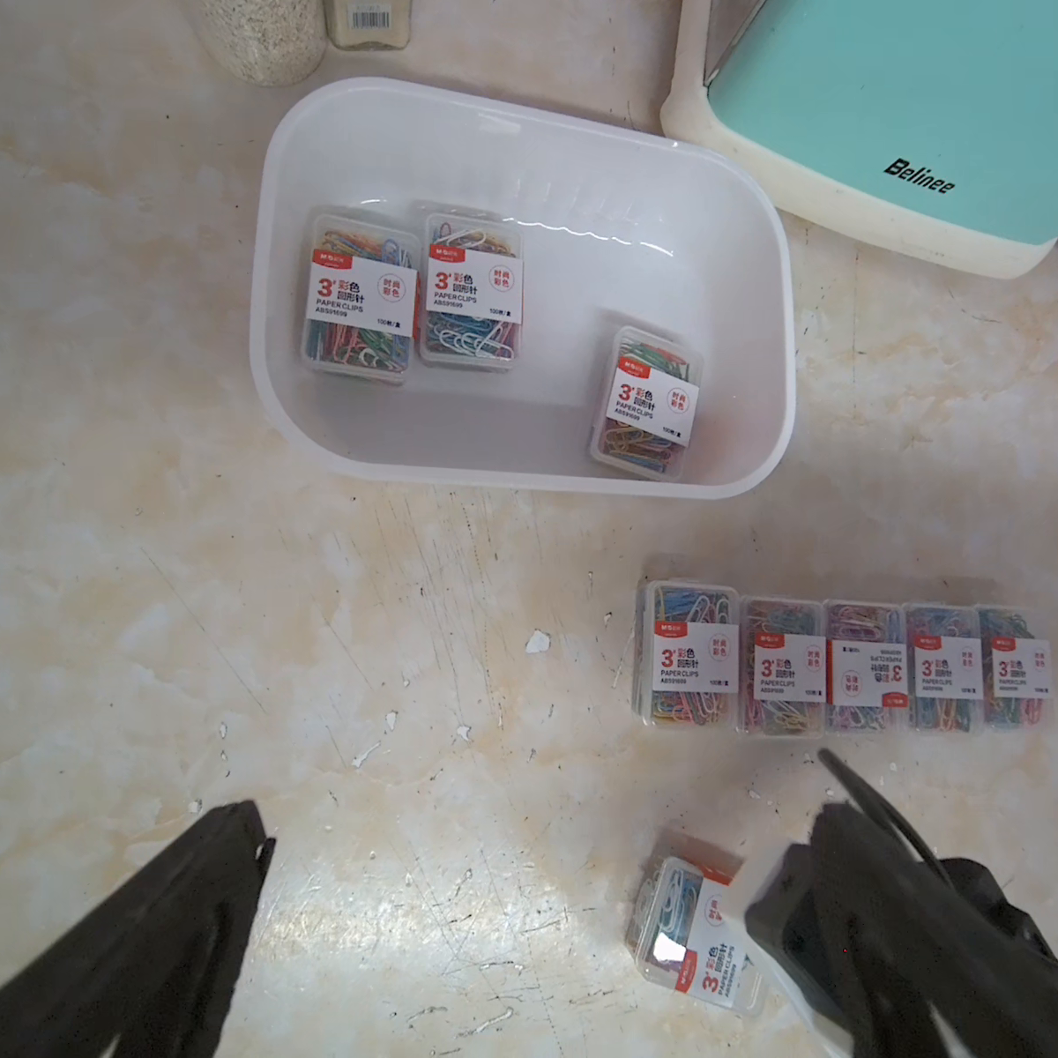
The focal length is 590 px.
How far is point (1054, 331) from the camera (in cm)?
41.5
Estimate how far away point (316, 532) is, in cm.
28.6
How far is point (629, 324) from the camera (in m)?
0.336
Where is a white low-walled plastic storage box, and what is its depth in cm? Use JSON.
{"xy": [655, 244], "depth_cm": 33.8}
